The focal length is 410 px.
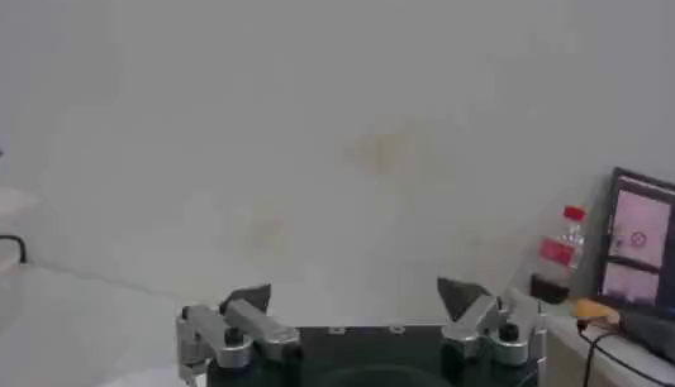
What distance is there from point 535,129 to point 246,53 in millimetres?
499

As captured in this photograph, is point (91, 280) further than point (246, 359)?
Yes

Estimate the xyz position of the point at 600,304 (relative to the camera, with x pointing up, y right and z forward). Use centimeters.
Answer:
(-19.4, 46.1, 71.7)

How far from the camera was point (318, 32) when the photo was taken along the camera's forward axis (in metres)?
0.646

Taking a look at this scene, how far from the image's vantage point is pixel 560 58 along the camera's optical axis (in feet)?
2.269

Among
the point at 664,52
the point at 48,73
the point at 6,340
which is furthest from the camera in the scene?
the point at 664,52

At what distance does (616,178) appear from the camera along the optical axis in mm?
734

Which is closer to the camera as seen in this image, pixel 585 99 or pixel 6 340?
pixel 6 340

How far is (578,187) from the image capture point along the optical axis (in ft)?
2.417

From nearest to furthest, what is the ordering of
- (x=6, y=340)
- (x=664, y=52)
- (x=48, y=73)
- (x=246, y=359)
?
(x=246, y=359), (x=6, y=340), (x=48, y=73), (x=664, y=52)

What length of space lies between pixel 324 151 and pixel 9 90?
495mm

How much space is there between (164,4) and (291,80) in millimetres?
222

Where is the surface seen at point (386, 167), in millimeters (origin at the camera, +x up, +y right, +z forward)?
(44, 83, 693)

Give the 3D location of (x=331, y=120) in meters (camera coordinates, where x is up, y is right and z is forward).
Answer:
(0.118, -0.010, 0.671)

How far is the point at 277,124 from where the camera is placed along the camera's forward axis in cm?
66.5

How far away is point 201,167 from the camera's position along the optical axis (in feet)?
2.185

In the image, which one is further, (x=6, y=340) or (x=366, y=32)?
(x=366, y=32)

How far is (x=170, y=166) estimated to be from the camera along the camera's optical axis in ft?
2.170

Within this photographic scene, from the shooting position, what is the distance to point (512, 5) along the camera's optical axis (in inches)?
26.28

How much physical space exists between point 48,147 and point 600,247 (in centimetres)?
95.4

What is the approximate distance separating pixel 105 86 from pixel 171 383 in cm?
45.0

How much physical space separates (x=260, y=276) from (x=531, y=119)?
0.536 meters

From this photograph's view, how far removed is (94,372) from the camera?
18.35 inches
